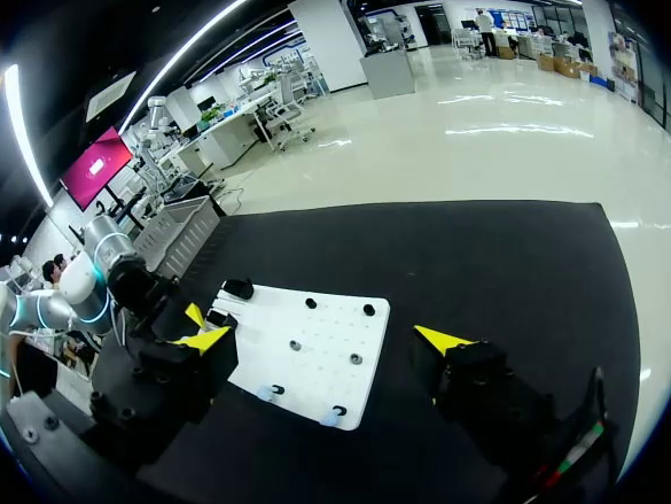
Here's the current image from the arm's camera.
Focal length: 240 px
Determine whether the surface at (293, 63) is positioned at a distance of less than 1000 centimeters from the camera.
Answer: yes
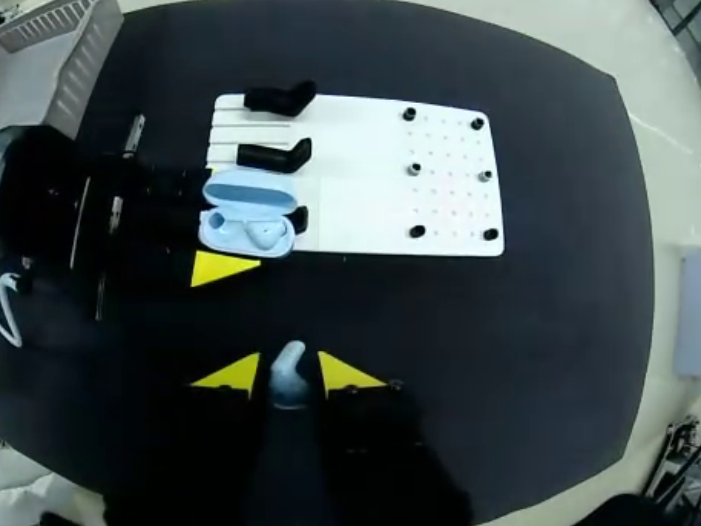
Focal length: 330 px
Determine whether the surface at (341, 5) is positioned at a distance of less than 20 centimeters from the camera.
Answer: no
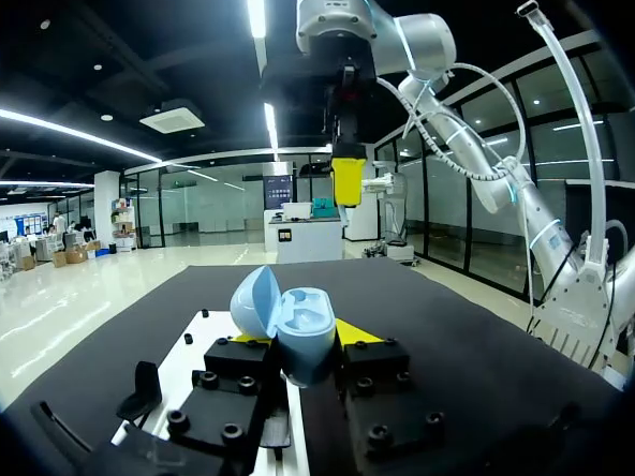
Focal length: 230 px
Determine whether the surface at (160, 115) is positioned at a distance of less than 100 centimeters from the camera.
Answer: no
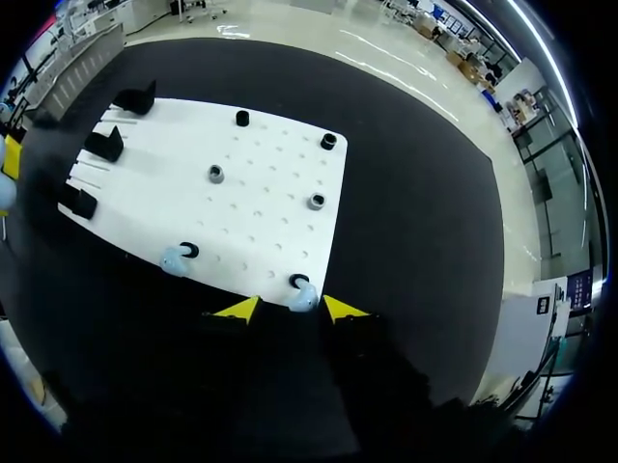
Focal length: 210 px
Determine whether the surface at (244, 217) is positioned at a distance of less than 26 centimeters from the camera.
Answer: yes
